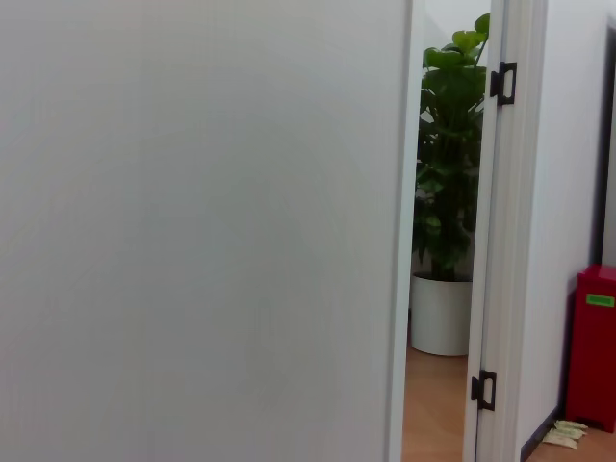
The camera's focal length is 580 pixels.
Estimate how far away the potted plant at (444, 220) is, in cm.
256.9
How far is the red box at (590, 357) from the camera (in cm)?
214.7
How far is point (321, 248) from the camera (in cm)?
83.1
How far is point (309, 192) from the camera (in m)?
0.794
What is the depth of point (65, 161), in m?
0.514
